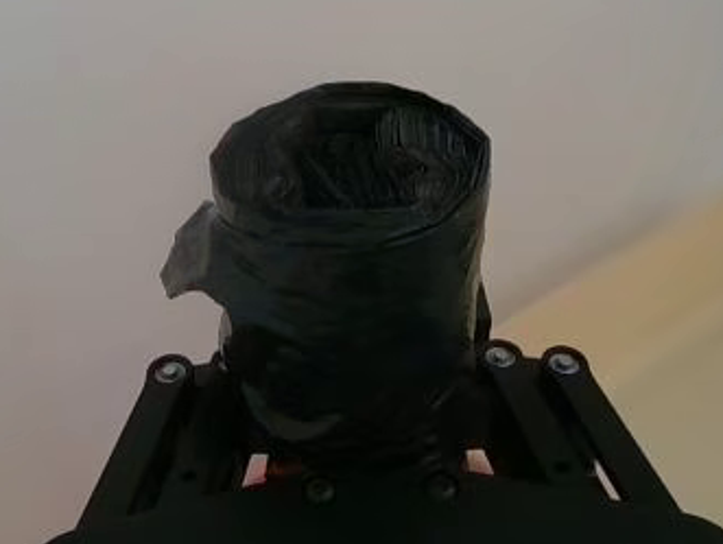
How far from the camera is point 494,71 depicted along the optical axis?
0.484 metres

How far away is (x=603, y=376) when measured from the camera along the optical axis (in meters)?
0.566

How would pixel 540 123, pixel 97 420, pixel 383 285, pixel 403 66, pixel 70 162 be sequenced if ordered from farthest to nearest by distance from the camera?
pixel 540 123
pixel 403 66
pixel 97 420
pixel 70 162
pixel 383 285

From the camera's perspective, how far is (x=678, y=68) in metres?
0.580

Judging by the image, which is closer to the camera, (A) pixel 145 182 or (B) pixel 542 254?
(A) pixel 145 182

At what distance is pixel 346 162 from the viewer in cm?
14.2

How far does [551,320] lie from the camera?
1.756 ft

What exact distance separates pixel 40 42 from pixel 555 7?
0.301 m

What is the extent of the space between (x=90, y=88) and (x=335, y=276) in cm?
25.8

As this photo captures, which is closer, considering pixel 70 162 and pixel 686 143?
pixel 70 162

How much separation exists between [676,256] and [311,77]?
1.076 ft

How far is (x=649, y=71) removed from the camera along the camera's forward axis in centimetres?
56.4

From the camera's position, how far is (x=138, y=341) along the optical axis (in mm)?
391

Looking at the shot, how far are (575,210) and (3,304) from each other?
0.367 metres

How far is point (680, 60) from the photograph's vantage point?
1.898ft

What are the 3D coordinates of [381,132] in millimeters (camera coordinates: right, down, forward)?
(3, -23, 141)

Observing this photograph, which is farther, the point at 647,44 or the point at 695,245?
the point at 695,245

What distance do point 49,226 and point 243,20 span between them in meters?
0.125

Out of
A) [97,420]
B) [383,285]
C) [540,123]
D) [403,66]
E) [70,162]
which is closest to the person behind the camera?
[383,285]

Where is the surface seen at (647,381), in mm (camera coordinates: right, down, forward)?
(183, 69, 565)

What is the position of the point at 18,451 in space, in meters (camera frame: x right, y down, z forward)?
(-0.144, 0.075, 0.364)

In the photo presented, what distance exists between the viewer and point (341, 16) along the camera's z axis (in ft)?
1.345

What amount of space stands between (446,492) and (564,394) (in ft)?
0.115
